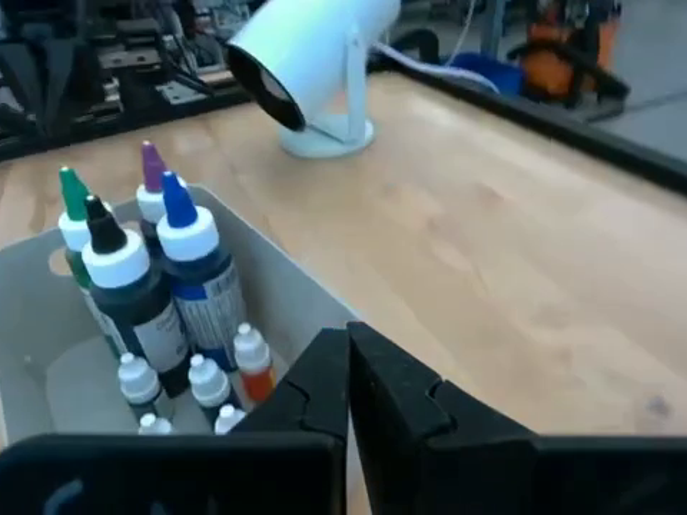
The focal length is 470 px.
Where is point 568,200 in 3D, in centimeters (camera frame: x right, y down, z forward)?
(18.0, -4.5, 38.9)

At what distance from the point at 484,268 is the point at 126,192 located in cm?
34.2

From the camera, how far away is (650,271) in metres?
0.319

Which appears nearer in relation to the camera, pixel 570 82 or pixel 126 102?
pixel 126 102

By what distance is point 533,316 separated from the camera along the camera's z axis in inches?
11.42

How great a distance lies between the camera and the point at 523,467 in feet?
0.124

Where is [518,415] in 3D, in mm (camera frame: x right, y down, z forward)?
(86, 78, 237)

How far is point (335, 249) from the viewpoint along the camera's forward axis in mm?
354

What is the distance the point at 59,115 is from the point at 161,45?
105 mm

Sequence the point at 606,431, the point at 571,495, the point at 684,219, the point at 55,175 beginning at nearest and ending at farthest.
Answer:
the point at 571,495
the point at 606,431
the point at 684,219
the point at 55,175

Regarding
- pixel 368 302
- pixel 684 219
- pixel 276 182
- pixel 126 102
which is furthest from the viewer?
pixel 126 102

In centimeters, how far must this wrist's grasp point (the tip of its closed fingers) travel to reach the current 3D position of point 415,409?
4.5

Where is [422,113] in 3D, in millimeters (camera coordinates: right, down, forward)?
(91, -168, 554)

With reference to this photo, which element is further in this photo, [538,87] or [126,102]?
[538,87]

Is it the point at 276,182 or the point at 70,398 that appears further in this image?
the point at 276,182

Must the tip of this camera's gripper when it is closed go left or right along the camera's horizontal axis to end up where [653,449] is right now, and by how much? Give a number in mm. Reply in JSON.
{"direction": "right", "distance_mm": 23}

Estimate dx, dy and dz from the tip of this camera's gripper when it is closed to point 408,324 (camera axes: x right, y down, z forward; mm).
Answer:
(39, 22, 180)

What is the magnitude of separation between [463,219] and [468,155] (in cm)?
11.5

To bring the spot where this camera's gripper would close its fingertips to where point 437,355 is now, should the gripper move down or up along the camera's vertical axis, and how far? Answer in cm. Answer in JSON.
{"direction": "down", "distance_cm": 3.7}

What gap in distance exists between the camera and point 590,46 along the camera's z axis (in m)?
2.393

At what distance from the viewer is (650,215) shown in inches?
14.53

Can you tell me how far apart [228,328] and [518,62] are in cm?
284.8

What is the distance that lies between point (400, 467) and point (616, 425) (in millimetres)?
210

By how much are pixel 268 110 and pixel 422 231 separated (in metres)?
0.221

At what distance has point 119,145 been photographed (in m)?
0.542

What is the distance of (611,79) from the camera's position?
2522mm

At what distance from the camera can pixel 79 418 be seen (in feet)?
0.782
